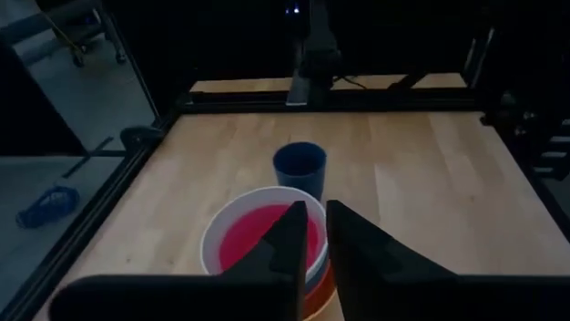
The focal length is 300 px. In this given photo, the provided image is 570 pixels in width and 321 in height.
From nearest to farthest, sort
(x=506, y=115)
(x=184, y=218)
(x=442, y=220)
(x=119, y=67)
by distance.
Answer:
(x=442, y=220), (x=184, y=218), (x=506, y=115), (x=119, y=67)

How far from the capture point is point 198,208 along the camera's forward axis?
20.95 inches

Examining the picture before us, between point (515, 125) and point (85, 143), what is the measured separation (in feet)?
9.122

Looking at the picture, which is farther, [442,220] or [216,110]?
[216,110]

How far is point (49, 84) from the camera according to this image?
3.409 meters

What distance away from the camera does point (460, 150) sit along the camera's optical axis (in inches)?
22.64

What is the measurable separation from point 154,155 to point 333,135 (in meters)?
0.409

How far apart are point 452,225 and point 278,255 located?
46.9 cm

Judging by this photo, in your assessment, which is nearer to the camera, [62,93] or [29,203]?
[29,203]

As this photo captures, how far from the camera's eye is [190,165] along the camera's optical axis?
631 mm

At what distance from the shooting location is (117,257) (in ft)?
1.542

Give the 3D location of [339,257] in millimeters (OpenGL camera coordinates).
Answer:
(16, -29, -86)

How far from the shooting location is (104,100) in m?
2.952

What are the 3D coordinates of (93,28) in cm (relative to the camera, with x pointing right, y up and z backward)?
(-231.0, 158.5, -355.4)

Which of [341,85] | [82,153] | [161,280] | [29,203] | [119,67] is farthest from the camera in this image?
[119,67]

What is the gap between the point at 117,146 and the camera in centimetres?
236.8

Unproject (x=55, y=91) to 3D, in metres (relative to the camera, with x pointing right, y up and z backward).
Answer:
(-2.533, 0.757, -3.244)

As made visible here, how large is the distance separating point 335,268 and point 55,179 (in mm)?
2668

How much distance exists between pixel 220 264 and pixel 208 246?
2.6cm

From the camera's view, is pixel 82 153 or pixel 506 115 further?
pixel 82 153

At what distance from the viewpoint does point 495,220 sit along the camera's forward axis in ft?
1.464

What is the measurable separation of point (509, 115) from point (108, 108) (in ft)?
10.132

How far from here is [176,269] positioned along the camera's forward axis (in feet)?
1.449
